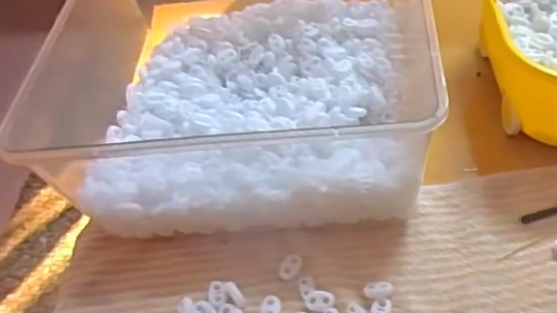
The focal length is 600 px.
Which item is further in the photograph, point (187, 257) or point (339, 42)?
point (339, 42)

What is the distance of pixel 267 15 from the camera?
634 mm

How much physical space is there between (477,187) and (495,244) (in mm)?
54

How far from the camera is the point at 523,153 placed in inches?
21.75

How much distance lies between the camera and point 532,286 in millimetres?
438

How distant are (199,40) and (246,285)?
0.919 ft

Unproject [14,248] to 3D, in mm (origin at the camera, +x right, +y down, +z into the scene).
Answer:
(-466, 165, 1172)

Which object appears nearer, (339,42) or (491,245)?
(491,245)

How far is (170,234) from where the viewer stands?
1.637 feet

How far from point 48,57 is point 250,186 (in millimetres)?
180

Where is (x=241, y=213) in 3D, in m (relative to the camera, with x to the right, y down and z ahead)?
(-0.027, 0.045, 0.488)

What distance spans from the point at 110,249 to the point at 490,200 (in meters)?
0.308

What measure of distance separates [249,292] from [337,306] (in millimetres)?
70

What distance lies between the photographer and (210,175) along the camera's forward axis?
1.627ft

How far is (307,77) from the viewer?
1.884ft

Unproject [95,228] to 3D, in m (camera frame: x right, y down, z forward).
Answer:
(-0.137, 0.055, 0.489)

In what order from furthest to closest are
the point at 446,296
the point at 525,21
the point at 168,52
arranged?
the point at 168,52
the point at 525,21
the point at 446,296

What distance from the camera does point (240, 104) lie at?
577mm

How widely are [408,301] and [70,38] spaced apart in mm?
344

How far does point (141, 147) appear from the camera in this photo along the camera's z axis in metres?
0.414

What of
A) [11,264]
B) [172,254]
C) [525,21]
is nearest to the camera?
[172,254]

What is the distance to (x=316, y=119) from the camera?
50.6 centimetres

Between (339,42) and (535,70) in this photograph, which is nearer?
(535,70)
